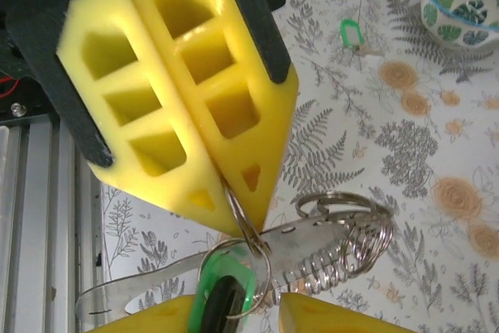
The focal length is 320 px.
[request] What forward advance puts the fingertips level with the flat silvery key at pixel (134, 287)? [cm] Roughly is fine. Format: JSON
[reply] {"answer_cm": 12}
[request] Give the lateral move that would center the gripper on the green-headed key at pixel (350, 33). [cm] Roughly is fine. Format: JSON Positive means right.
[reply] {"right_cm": 14}
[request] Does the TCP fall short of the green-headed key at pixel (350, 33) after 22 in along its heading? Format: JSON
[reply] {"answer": false}
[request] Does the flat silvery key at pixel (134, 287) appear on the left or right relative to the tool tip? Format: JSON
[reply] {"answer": "left"}
